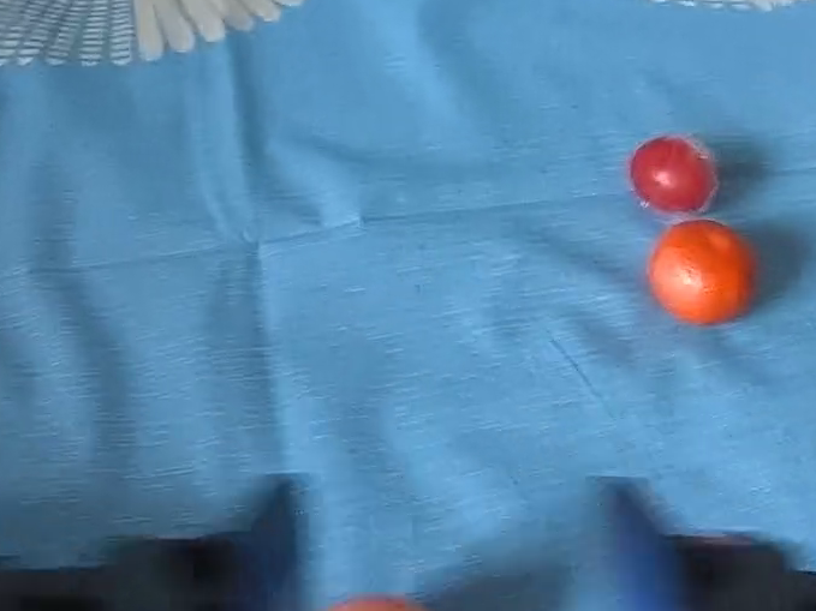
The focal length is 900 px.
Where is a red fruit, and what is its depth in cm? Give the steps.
Position in the image: (672, 174)
Edges: (630, 174), (716, 174)
Span in pixels = 716 - 630 = 86 px
True span ≈ 3.2 cm
Depth = focal length * true span / span in pixels = 900 * 3.2 / 86 = 33.5 cm
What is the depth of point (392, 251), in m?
0.314
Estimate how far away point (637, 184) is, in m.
0.329
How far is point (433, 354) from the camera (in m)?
0.290
